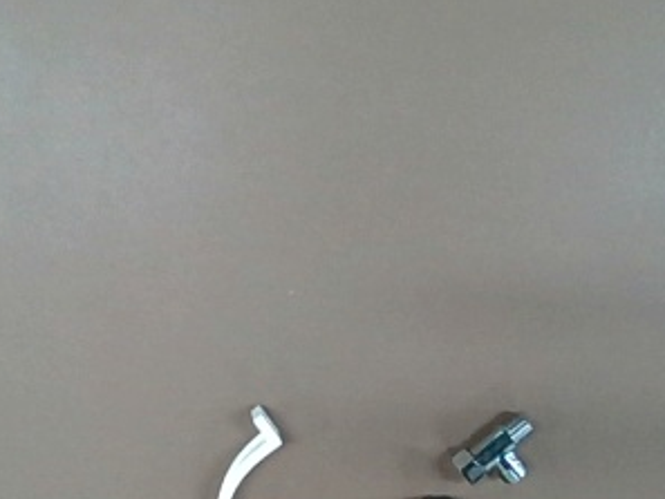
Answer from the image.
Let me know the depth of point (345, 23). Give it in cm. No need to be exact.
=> 59 cm
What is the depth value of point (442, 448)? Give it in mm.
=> 611 mm
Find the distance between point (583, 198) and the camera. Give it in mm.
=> 607 mm
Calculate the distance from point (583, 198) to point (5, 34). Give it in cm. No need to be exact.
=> 40 cm
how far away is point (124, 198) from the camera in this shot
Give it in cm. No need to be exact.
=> 59 cm
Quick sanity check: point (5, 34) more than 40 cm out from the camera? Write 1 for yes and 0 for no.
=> 1
